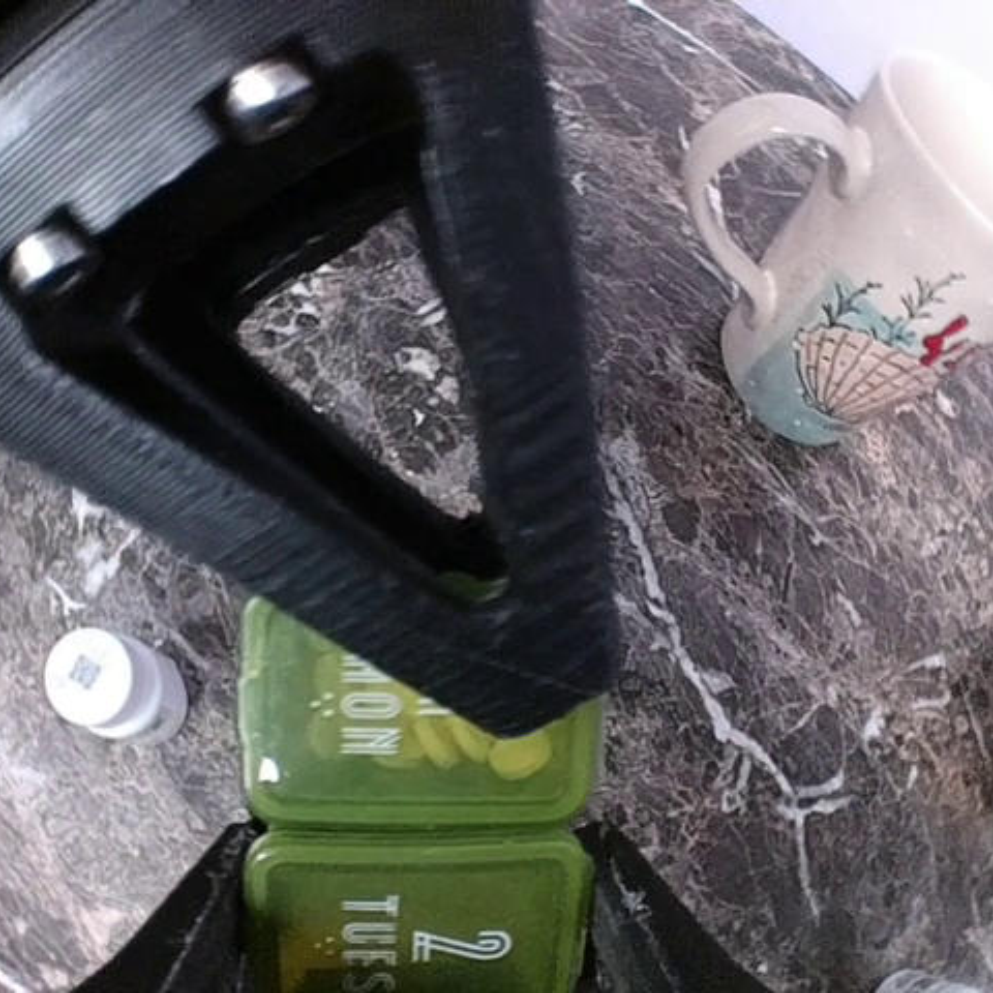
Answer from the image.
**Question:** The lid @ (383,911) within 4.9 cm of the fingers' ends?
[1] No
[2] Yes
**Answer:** [2] Yes

